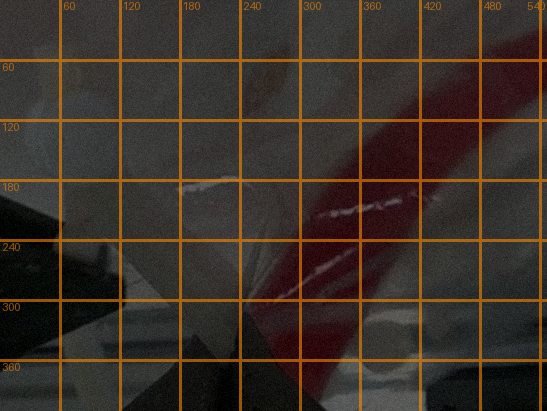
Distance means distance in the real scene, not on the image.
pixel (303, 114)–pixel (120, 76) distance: 3.6 inches
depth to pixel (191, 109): 13.3 inches
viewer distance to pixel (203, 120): 13.3 inches
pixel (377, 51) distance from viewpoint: 12.4 inches
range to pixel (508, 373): 12.2 inches
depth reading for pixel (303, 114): 12.8 inches
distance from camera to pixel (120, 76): 13.5 inches
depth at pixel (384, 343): 12.3 inches
